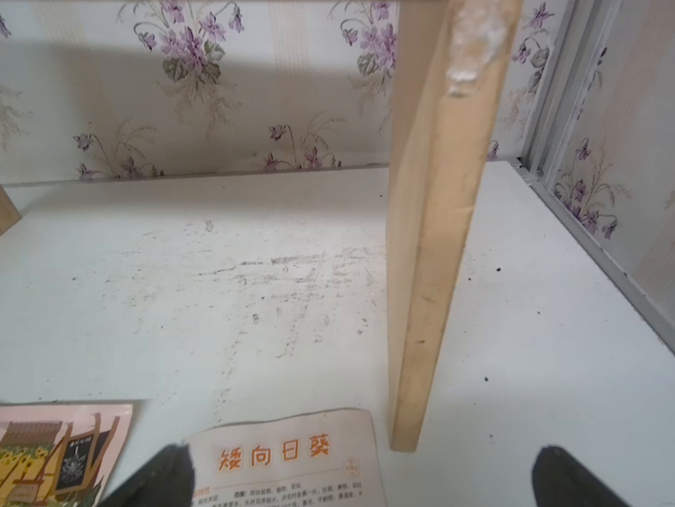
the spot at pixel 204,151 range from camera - 47 cm
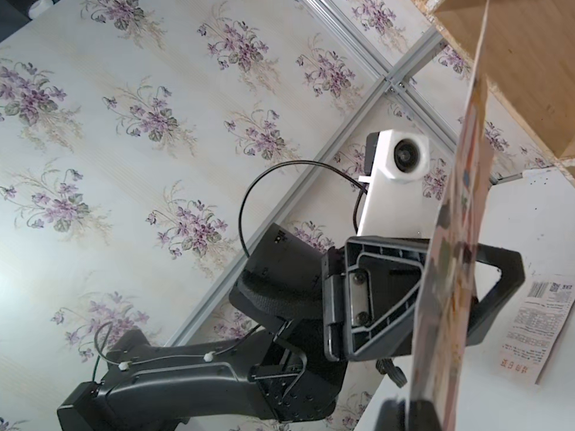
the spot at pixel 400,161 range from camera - 27 cm
